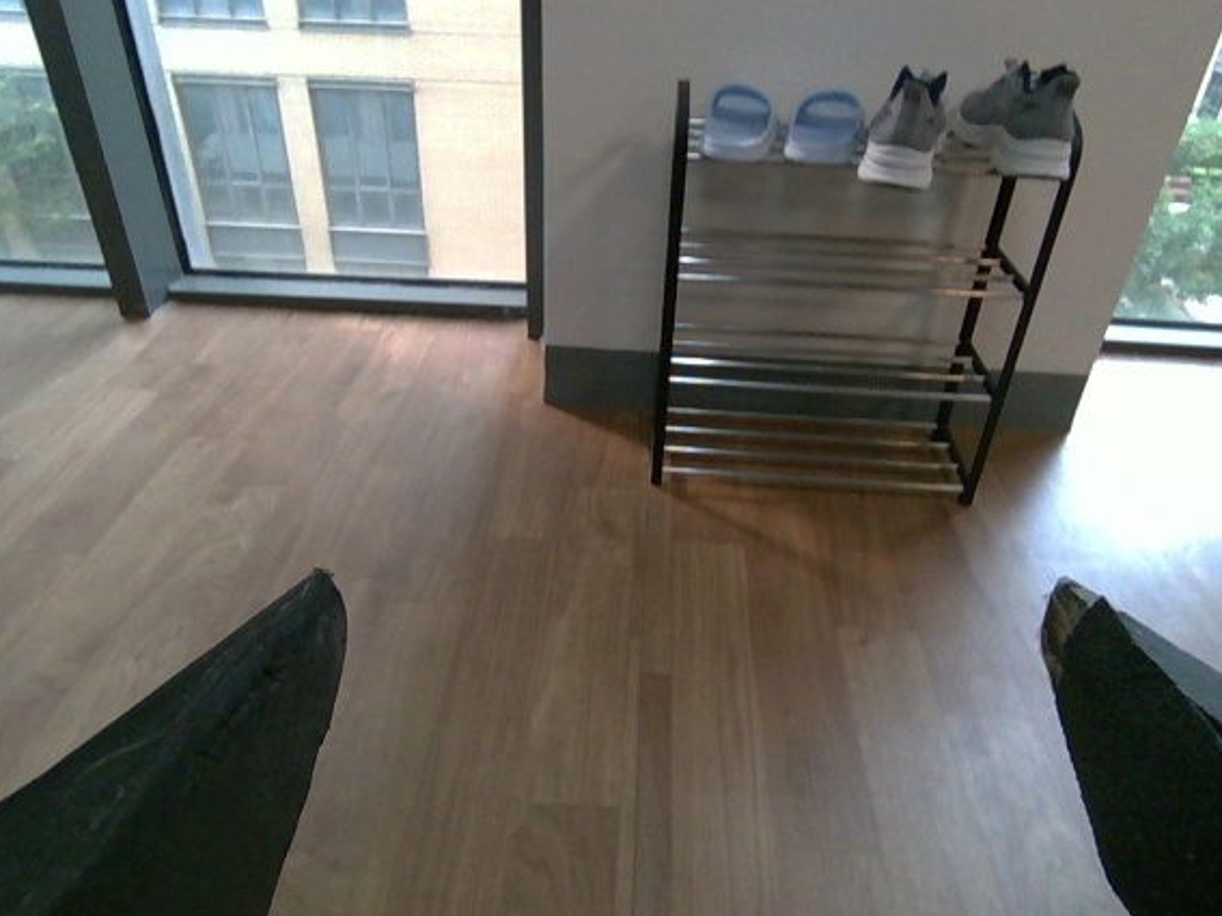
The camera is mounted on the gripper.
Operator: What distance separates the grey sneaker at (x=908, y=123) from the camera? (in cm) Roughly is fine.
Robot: 103 centimetres.
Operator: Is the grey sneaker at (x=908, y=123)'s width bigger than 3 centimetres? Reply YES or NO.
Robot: YES
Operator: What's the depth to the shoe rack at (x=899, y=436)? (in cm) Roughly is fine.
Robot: The shoe rack at (x=899, y=436) sits about 136 centimetres away.
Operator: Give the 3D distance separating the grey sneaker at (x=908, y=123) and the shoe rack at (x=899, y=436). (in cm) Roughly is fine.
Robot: The distance is about 52 centimetres.
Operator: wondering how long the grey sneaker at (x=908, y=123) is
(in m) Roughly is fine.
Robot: It's about 0.13 metres long.
